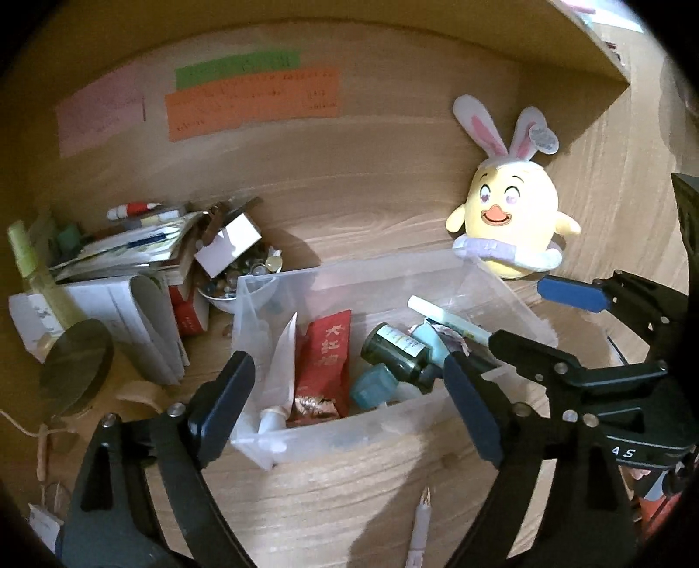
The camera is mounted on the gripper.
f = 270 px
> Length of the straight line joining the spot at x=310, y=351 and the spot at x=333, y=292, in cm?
It's about 6.6 cm.
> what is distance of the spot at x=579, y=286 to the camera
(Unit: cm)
About 13.2 cm.
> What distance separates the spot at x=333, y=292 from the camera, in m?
Estimated at 0.282 m.
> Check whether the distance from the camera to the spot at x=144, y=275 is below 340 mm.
Yes
